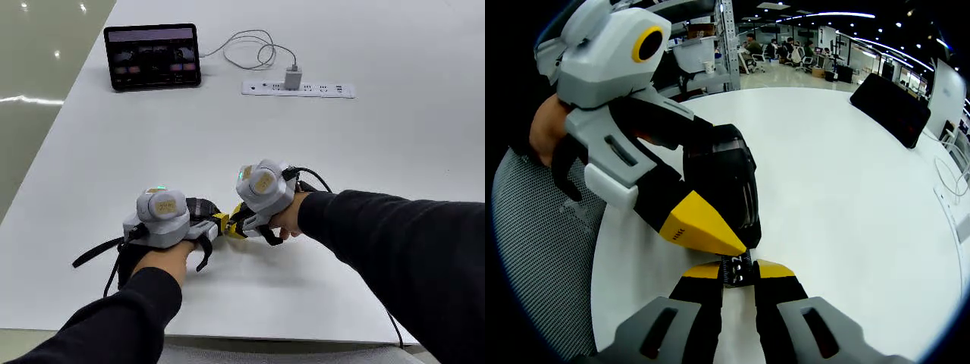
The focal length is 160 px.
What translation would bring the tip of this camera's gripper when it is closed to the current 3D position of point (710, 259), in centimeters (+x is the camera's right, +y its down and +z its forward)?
(-2.4, 0.1, 0.4)

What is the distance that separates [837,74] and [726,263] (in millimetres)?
4893

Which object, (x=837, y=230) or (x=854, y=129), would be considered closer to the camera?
(x=837, y=230)

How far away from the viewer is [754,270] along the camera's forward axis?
9.8 centimetres

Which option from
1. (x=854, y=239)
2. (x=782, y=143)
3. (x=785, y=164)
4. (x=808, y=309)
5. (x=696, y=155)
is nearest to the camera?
(x=808, y=309)

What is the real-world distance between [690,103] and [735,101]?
12.5 cm

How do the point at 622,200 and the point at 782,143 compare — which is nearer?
the point at 622,200

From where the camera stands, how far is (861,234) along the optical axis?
120mm

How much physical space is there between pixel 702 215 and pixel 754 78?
3734 millimetres

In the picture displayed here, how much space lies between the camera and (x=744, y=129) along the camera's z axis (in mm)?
253

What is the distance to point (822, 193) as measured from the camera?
15.8 cm

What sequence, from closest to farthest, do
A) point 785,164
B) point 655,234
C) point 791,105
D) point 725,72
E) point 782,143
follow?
point 655,234, point 785,164, point 782,143, point 791,105, point 725,72

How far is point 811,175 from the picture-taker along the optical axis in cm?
17.5

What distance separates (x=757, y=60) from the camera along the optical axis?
3366 mm

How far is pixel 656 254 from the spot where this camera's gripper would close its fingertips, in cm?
8.0

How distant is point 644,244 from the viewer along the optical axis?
14.1 centimetres

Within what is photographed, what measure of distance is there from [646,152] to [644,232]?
0.352 ft

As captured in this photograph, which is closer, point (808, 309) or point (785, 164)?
point (808, 309)

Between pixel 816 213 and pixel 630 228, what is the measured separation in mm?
204

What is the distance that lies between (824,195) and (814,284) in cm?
9.5

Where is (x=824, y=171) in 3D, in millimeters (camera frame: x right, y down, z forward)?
(113, -19, 178)

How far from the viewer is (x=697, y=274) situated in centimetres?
8.2

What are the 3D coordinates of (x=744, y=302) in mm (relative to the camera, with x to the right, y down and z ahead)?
(8, 91, 102)

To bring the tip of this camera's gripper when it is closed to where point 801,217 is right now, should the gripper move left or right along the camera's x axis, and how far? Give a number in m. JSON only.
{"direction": "right", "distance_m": 0.061}

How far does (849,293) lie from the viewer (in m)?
0.089

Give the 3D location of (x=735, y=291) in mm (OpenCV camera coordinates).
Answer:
(2, 84, 109)

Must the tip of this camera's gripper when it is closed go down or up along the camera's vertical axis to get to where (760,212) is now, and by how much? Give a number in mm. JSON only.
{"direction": "up", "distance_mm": 37}
